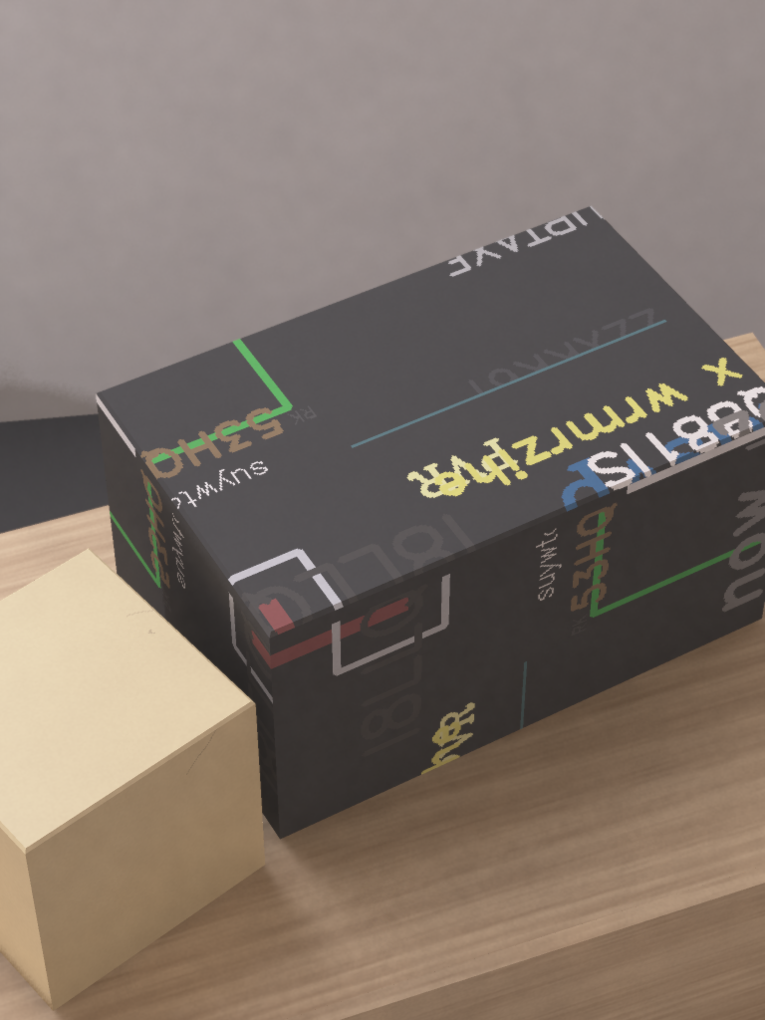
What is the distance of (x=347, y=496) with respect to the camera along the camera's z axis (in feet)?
1.692

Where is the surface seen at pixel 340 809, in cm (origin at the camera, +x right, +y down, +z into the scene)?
(-0.9, 6.5, 54.3)

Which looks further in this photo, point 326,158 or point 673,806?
point 326,158

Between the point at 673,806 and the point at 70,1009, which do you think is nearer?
the point at 70,1009

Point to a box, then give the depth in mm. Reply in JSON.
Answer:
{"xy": [444, 506], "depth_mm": 514}

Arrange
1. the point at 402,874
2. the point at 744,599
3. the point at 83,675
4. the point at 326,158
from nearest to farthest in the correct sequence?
the point at 83,675
the point at 402,874
the point at 744,599
the point at 326,158

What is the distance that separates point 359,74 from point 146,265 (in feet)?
0.407

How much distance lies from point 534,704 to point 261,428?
88 mm

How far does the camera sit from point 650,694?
22.31 inches

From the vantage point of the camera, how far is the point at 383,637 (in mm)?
510

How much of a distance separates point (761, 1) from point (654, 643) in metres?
0.466

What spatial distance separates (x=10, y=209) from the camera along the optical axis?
992mm

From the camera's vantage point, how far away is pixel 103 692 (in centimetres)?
49.6

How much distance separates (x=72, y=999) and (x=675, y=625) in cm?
15.8

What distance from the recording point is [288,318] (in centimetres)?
105.1

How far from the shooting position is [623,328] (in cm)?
55.1

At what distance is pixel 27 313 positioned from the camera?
103.2 cm

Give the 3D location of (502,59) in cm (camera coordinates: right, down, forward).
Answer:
(4.6, -17.4, 96.8)
